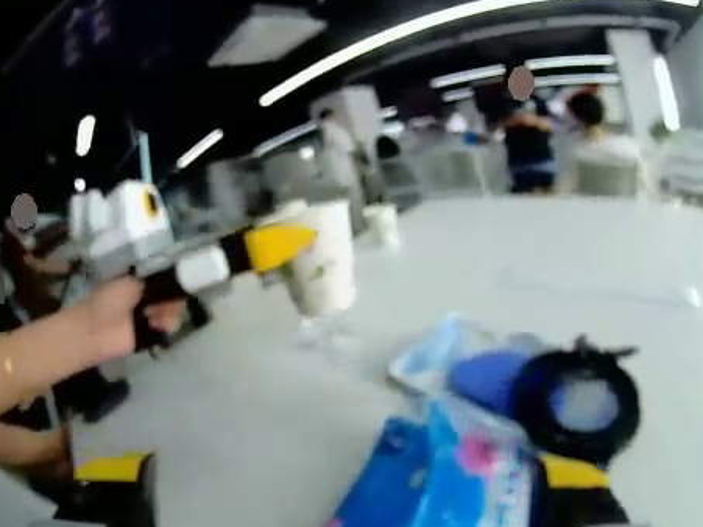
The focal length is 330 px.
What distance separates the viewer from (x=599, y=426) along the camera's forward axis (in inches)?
6.32

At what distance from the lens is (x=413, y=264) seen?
0.589 meters

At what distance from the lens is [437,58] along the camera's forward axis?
166.01 inches

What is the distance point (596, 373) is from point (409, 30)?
13.734 feet

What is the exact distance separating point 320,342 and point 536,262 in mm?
351

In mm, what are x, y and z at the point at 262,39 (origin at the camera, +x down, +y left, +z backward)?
(-2187, 799, -2572)

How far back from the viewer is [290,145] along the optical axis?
4.850m

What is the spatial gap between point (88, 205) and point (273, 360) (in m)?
0.290

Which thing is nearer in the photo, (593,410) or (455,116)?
(593,410)

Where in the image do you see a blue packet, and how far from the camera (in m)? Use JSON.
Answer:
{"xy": [416, 502], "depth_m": 0.145}

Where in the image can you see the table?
(697,387)

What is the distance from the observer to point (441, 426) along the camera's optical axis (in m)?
0.181

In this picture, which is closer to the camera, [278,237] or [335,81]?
[278,237]

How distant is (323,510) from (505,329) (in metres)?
0.242

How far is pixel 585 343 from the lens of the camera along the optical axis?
0.744 ft

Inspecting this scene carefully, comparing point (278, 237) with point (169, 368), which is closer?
point (278, 237)

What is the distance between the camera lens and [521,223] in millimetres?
665

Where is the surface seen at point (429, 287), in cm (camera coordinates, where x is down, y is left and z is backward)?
(3.4, -11.5, -48.0)

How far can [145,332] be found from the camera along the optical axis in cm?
22.9
